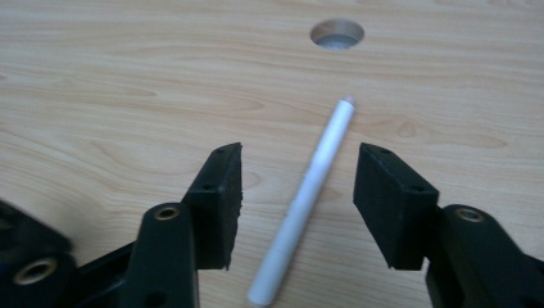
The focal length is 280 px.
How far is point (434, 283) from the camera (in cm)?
7.0
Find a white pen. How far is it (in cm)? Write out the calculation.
Position in the image: (308, 193)
Edges: (294, 198), (312, 207)
Size in pixels = √((312 − 294)² + (207 − 198)²) = 20 px
Real size ≈ 1.2 cm
Distance = focal length × real size / size in pixels = 280 × 1.2 / 20 = 16.8 cm
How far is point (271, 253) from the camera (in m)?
0.14
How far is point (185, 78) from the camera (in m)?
0.25
